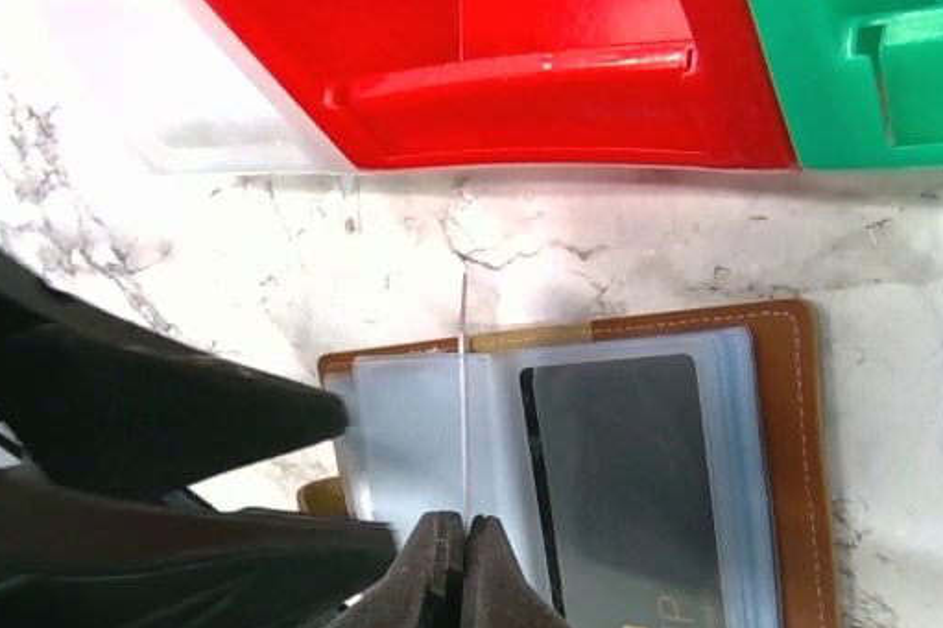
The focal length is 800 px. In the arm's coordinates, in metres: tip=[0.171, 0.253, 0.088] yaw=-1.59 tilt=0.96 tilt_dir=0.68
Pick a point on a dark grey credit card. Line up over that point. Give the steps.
Dark grey credit card: pixel (615, 412)
Going straight down, the gripper lands at: (652, 470)
Gap right in the picture: about -0.010 m
Gap up in the picture: about 0.013 m
Picture right, in the arm's axes = (cos(yaw), sin(yaw)) = (cos(-1.59), sin(-1.59)) = (-0.019, -1.000)
Picture up, in the arm's axes = (-sin(yaw), cos(yaw)) = (1.000, -0.019)
Move = gap right * picture right + gap up * picture up = -0.010 * (-0.019, -1.000) + 0.013 * (1.000, -0.019) = (0.013, 0.010) m
Target = tip + move = (0.171, 0.253) + (0.013, 0.010) = (0.184, 0.263) m
Distance to move = sqrt(0.013^2 + 0.010^2) = 0.016 m
Lined up before moving (within 0.02 m)? 0.016 < 0.02, so yes
